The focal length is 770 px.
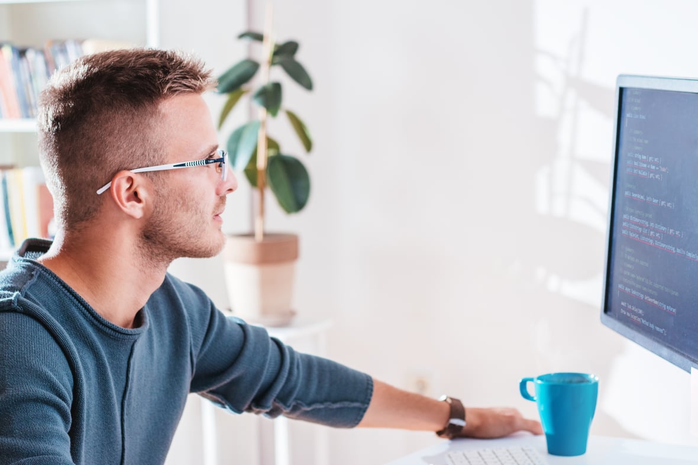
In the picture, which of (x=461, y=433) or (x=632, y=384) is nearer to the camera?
(x=461, y=433)

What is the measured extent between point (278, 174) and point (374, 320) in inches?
21.3

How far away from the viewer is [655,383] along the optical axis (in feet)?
5.34

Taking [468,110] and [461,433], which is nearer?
[461,433]

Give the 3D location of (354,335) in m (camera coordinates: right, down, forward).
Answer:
(0.01, 0.30, 2.24)

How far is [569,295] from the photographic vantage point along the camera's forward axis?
1.82 meters

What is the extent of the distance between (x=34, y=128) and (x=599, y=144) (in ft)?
5.17

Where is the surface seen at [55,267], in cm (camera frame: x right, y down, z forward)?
(-41, 5, 107)

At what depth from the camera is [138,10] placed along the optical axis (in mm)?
2398

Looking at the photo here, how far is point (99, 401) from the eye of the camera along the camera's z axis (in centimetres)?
106

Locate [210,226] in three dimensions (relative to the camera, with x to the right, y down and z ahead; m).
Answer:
(-0.21, -0.01, 1.18)

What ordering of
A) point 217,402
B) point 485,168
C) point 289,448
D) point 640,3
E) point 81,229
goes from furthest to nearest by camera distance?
point 289,448 > point 485,168 > point 640,3 > point 217,402 > point 81,229

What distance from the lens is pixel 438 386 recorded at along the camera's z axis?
211 centimetres

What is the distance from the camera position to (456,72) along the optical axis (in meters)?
1.97

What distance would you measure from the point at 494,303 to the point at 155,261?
107cm

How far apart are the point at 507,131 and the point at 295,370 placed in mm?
915

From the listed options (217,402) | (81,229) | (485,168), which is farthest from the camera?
(485,168)

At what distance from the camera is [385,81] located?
2.09 m

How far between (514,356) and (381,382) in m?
0.73

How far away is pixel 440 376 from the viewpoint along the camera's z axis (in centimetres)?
211

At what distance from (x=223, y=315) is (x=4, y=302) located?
0.45 meters

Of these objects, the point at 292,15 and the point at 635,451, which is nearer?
the point at 635,451

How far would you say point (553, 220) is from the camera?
6.05 feet
